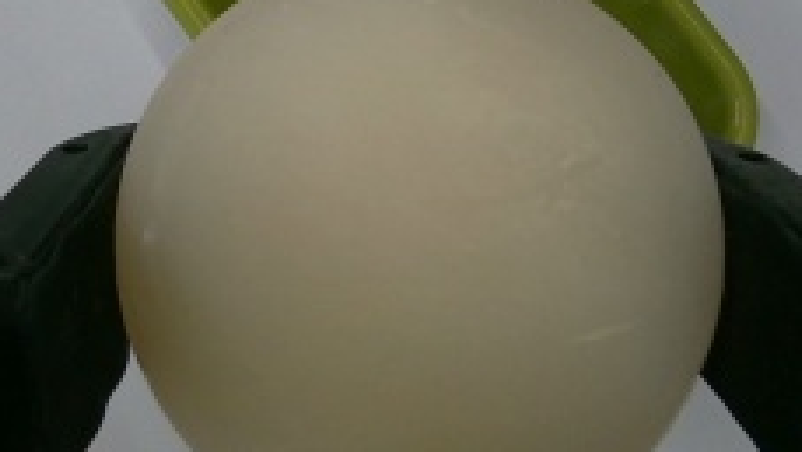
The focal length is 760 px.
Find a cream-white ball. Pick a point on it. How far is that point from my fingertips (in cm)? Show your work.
Where the fingertips would meet: at (384, 173), depth: about 11.2 cm
Cream-white ball: at (422, 233), depth: about 7.2 cm
Forward = object depth - fingertip depth = 7.2 - 11.2 = -4.0 cm
Right of the fingertips: about 0.0 cm
Down from the fingertips: about 0.3 cm
Total distance = sqrt(forward^2 + right^2 + down^2) = sqrt((-4.0)^2 + 0.0^2 + 0.3^2) = 4.0 cm
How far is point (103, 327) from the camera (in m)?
0.080
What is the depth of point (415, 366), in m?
0.072
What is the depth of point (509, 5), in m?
0.077
